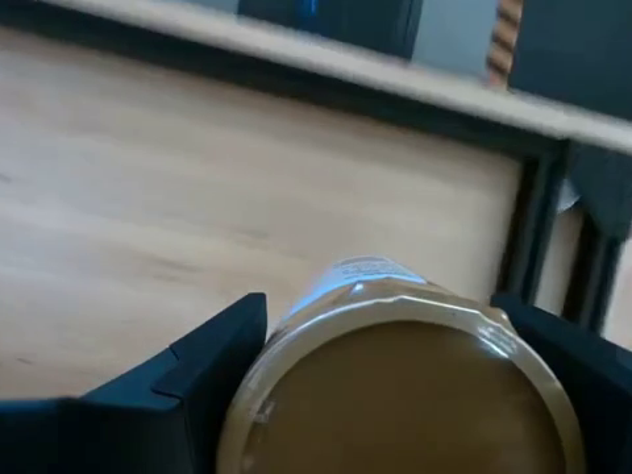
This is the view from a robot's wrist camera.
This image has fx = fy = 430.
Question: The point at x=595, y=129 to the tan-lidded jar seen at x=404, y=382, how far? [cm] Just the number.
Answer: 31.0

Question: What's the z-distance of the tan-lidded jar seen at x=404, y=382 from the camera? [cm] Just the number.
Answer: 6.7

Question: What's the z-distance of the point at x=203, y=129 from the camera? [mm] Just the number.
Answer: 283

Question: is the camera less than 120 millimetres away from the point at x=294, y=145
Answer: no

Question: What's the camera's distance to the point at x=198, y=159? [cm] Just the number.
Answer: 28.3

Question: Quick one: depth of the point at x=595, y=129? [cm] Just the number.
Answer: 29.4

